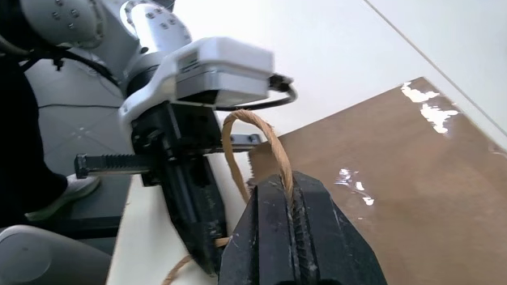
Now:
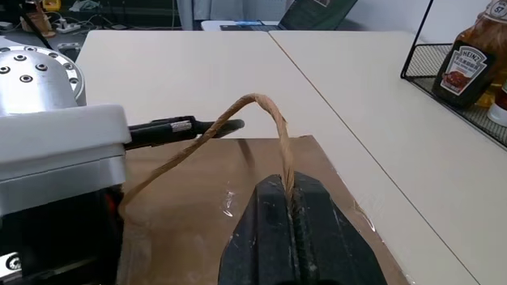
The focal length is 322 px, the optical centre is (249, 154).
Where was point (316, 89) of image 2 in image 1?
[415, 48]
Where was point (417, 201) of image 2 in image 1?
out of view
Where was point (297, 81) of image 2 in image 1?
[393, 40]
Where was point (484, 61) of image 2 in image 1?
out of view
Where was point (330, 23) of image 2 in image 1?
out of view
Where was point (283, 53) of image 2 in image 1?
[374, 12]
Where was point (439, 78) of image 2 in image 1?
out of view
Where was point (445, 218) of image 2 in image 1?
out of view
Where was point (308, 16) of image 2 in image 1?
out of view
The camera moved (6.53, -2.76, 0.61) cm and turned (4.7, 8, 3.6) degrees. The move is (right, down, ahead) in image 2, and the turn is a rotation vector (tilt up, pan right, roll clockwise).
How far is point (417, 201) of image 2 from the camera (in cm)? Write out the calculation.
In image 1: out of view, so can't triangulate
Estimated depth ≈ 33.8 cm
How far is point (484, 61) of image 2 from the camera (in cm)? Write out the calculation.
In image 1: out of view, so can't triangulate
Estimated depth ≈ 46.6 cm
